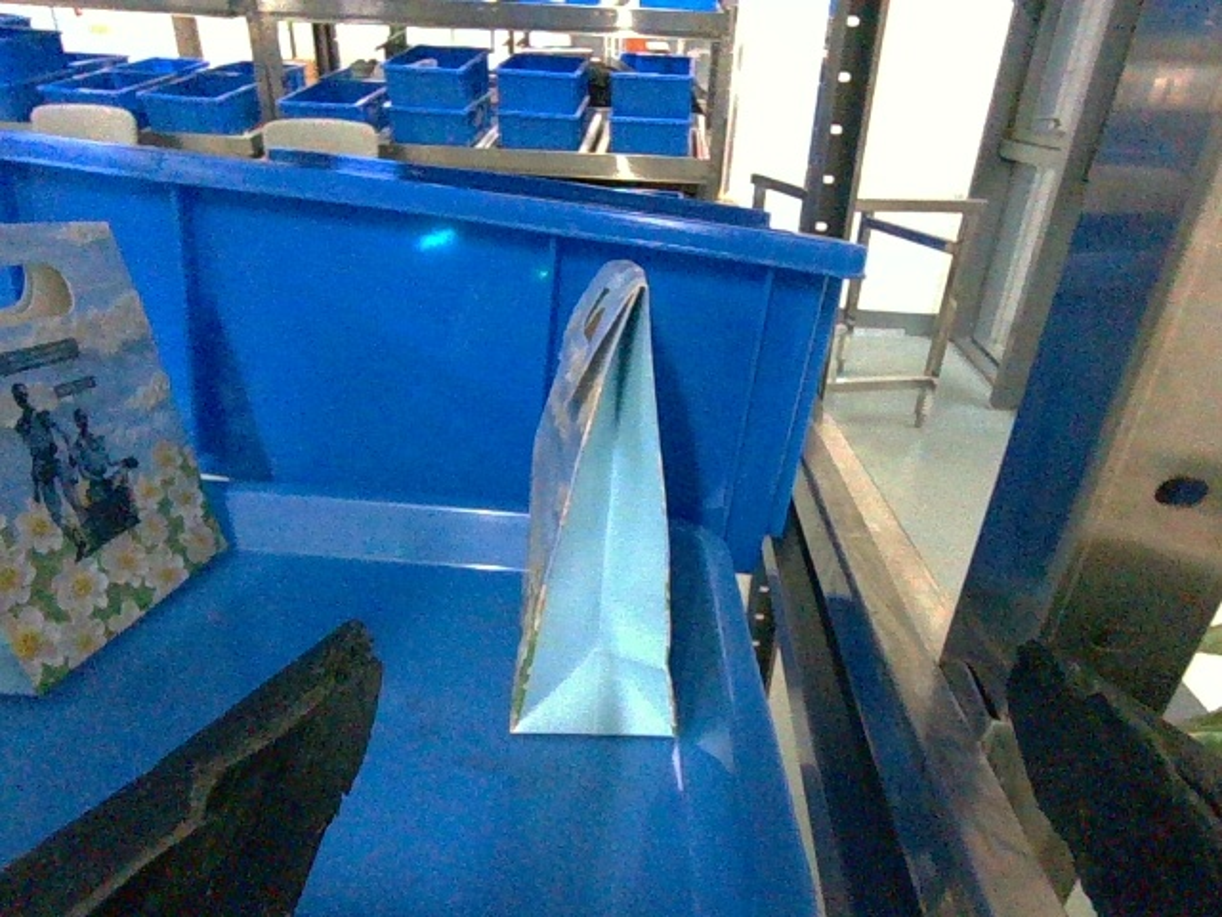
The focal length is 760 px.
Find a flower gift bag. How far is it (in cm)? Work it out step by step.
Pixel: (107, 526)
Edge pixels: (111, 235), (111, 639)
Size in pixels = 639 - 235 = 404 px
Real size: about 16.4 cm
Distance from the camera = focal length * real size / size in pixels = 760 * 16.4 / 404 = 30.9 cm
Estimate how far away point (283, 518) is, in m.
0.374
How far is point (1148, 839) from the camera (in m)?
0.076
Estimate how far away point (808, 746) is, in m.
0.297
